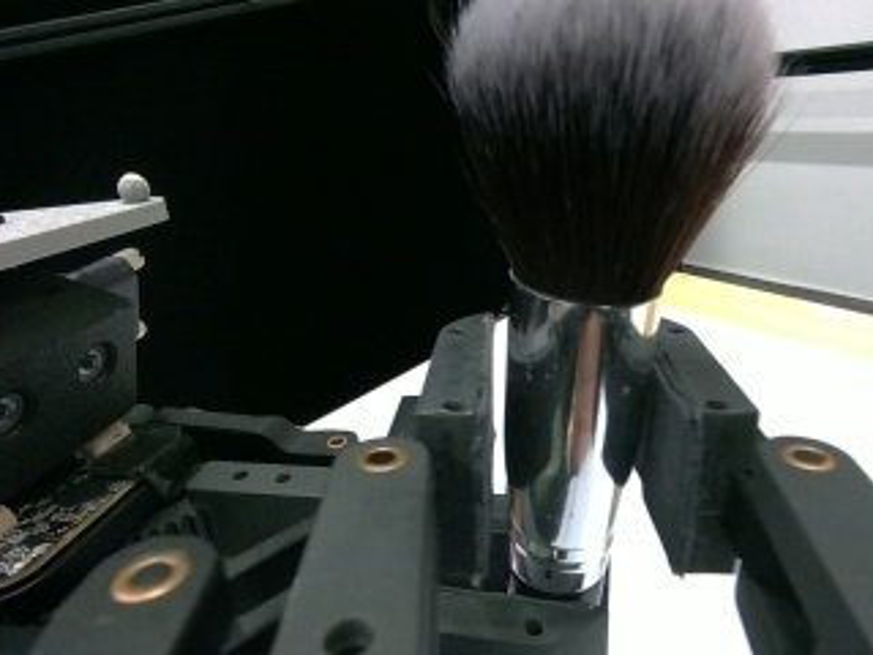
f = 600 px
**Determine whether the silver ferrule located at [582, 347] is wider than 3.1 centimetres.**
No

